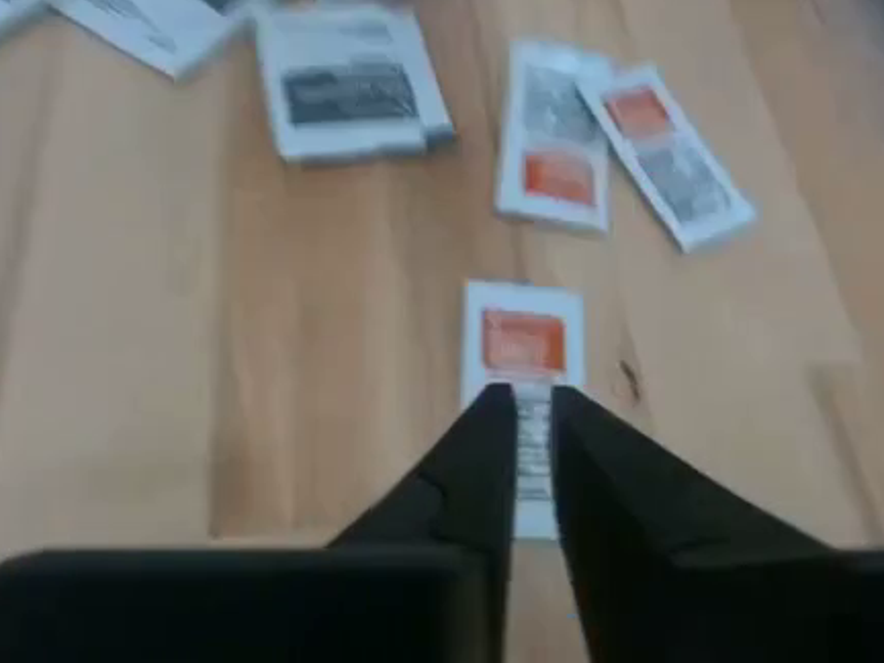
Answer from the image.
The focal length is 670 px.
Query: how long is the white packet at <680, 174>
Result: around 6.3 centimeters
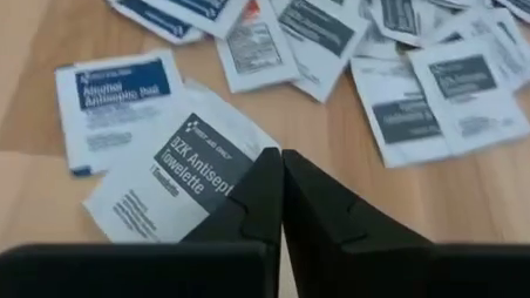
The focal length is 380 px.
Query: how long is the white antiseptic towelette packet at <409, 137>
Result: around 5.4 centimeters
